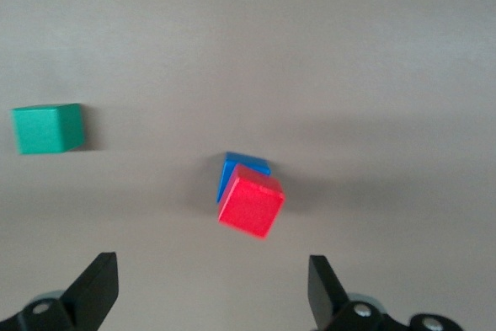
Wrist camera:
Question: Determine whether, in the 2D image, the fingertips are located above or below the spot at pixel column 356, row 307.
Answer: above

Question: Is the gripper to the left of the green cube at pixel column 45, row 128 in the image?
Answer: no

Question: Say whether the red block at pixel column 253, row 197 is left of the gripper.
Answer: no

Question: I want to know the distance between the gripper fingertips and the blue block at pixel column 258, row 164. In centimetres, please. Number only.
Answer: 21.1

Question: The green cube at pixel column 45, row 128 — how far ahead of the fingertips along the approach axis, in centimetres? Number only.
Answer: 18.2

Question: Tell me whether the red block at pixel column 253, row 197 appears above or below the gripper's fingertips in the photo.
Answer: above

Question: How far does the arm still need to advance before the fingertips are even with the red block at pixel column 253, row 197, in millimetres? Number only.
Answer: 130

